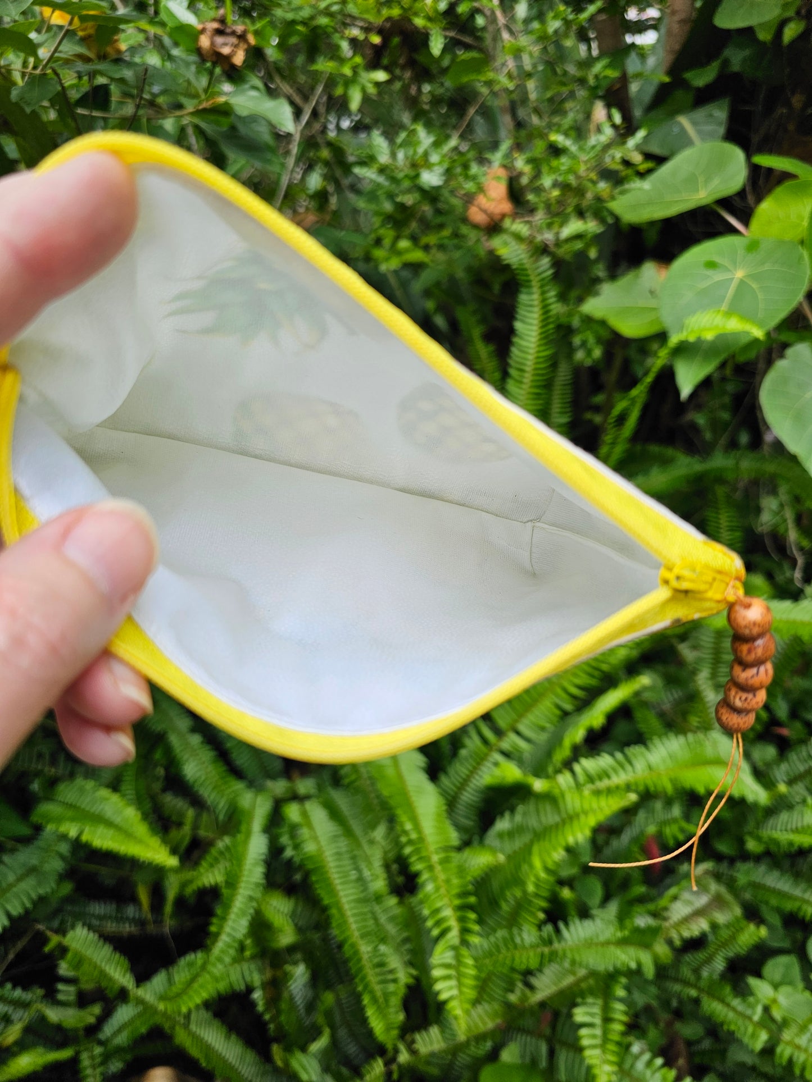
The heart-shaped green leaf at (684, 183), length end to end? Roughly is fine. 8cm
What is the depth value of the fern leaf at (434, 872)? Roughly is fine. 46cm
